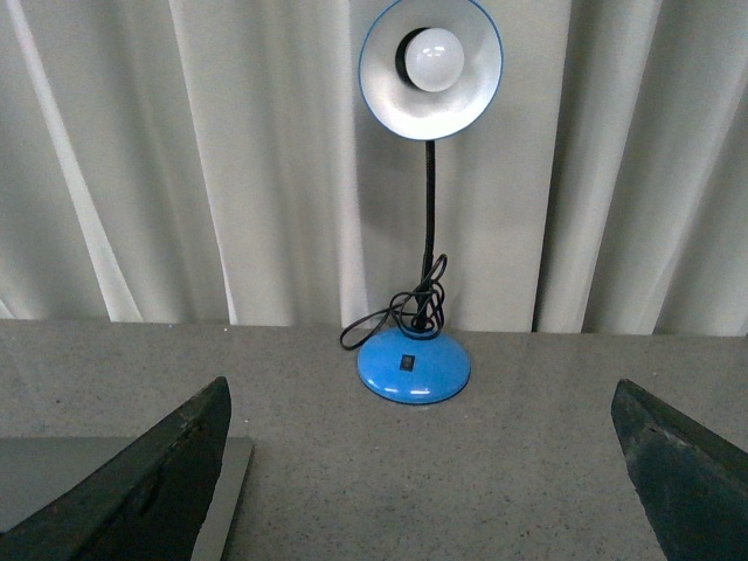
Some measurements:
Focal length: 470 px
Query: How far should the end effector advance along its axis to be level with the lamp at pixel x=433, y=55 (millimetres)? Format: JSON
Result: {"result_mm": 334}
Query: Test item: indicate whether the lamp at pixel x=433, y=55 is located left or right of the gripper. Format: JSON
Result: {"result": "right"}
